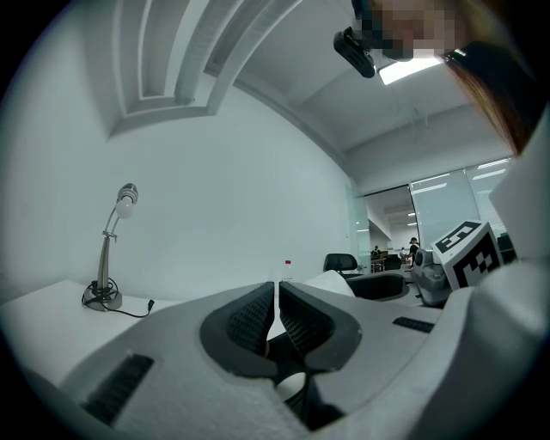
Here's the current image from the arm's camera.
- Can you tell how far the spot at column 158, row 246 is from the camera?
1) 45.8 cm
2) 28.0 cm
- 1
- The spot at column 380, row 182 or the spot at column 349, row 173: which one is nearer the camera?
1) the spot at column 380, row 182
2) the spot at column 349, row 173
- 1
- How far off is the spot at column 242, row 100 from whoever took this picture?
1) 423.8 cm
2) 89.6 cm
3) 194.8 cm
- 2
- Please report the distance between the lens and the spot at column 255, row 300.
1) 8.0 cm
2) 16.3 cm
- 1
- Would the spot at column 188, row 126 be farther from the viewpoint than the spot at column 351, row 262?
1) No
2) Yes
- 1
